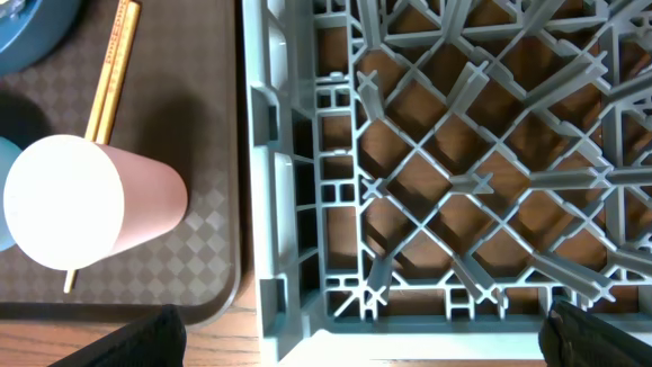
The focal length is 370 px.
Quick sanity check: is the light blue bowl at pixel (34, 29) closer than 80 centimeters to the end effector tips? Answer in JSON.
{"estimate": true}
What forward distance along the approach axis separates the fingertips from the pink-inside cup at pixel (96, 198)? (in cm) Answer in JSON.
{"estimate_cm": 11.2}
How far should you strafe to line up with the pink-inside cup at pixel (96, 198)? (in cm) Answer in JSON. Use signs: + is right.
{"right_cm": -14.6}
